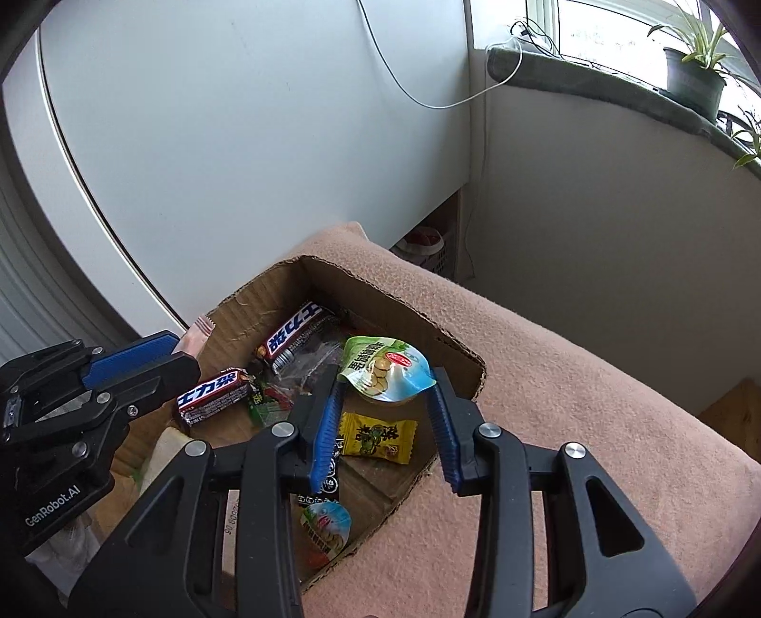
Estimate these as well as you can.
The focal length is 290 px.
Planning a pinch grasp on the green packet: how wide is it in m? 0.035 meters.
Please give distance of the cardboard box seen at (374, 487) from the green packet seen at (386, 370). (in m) 0.095 meters.
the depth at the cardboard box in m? 0.148 meters.
